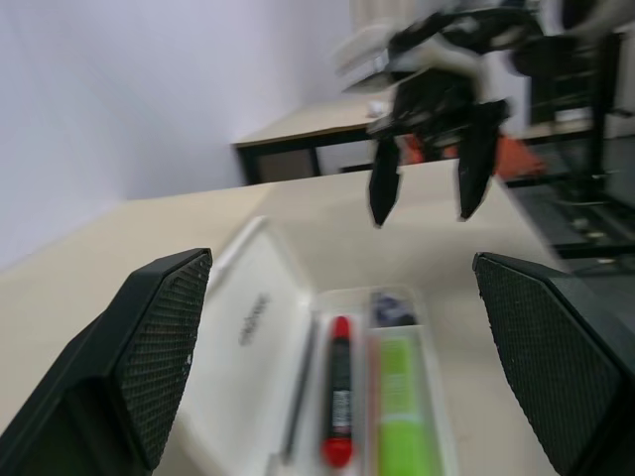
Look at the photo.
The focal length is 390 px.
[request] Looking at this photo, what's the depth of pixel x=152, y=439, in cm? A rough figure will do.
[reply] It's about 7 cm away.
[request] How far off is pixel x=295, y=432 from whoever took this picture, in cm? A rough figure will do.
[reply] 22 cm or so.
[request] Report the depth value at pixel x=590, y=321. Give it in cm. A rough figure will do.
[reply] Maybe 6 cm.
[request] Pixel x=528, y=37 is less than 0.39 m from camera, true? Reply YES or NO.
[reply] YES
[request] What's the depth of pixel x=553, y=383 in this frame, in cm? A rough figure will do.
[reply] I'd say 7 cm.
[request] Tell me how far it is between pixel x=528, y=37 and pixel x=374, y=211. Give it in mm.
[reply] Approximately 152 mm.
